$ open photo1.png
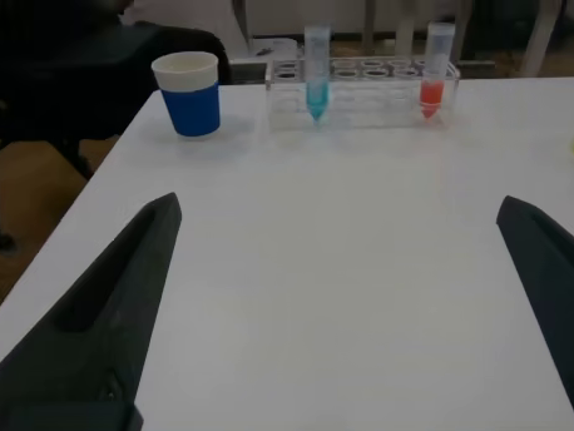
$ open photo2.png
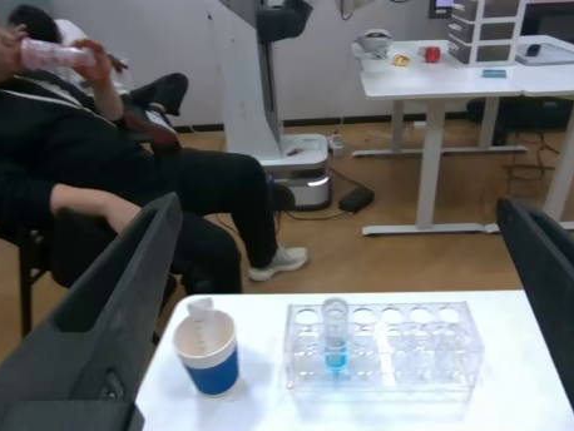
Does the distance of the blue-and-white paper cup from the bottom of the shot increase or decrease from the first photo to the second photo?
Decrease
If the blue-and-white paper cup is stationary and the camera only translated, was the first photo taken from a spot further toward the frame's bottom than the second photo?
Yes
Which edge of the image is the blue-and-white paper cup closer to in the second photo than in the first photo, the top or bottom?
Bottom
